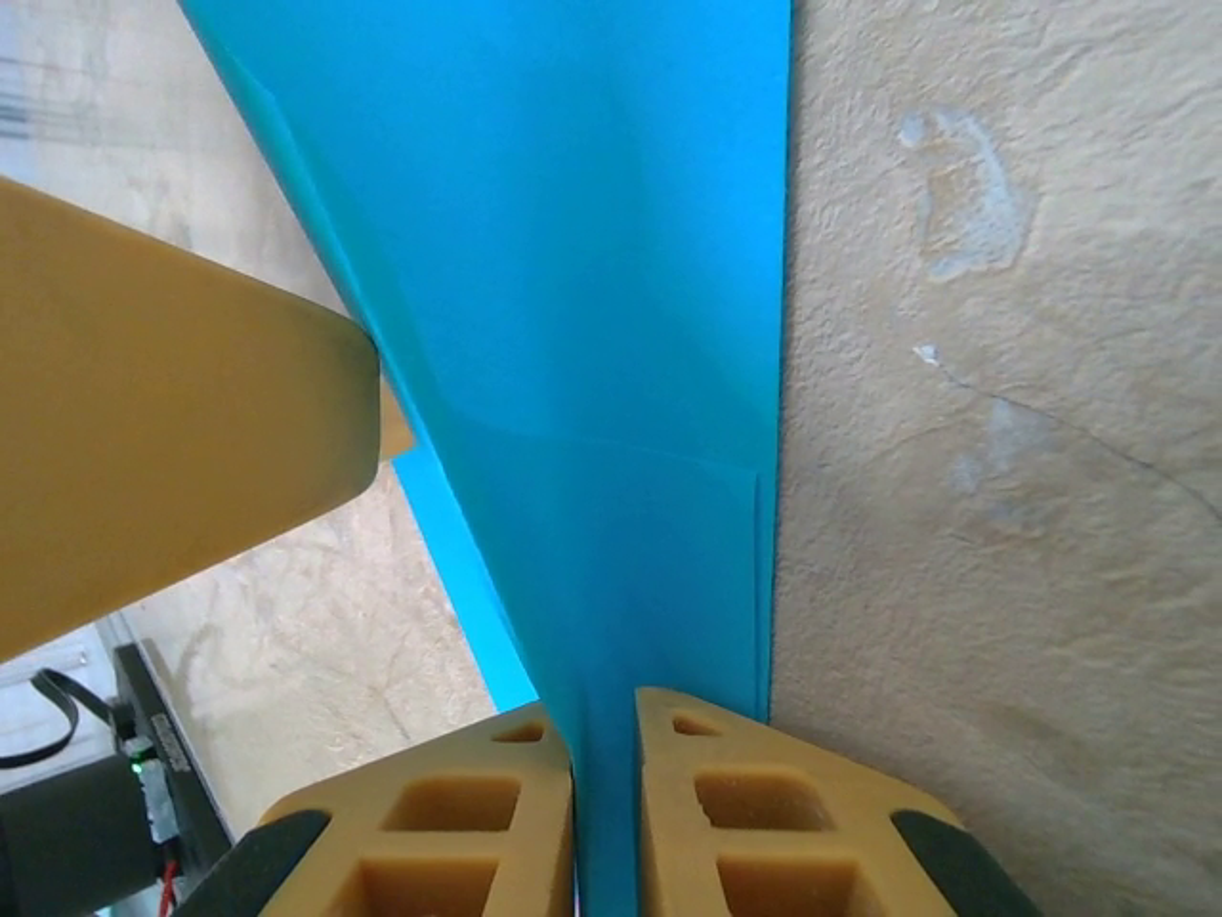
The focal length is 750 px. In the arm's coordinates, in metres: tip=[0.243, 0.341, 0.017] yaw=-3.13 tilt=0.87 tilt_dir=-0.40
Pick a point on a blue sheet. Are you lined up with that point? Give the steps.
Blue sheet: at (537, 186)
Where the gripper would land if it went straight down: (648, 708)
Offset right in the picture ≈ -0.004 m
Offset up in the picture ≈ 0.064 m
Picture right, in the arm's axes = (cos(yaw), sin(yaw)) = (cos(-3.13), sin(-3.13)) = (-1.000, -0.012)
Picture up, in the arm's axes = (-sin(yaw), cos(yaw)) = (0.012, -1.000)
Move = offset right × picture right + offset up × picture up = -0.004 × (-1.000, -0.012) + 0.064 × (0.012, -1.000) = (0.005, -0.064) m
Goal = tip + move = (0.243, 0.341) + (0.005, -0.064) = (0.248, 0.277) m
Length of the move = √(0.005² + (-0.064)²) = 0.064 m
Lined up (within 0.02 m)? 0.064 ≥ 0.02, so no
